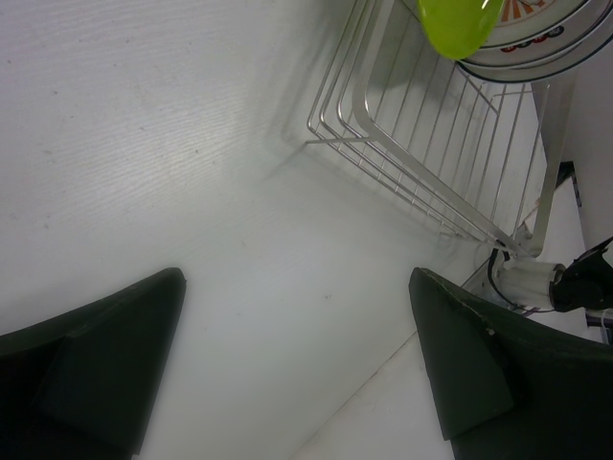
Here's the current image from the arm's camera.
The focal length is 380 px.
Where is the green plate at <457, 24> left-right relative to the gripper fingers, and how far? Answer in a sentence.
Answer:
That's 138 millimeters right.
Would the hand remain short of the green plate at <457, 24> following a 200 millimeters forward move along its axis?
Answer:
Yes
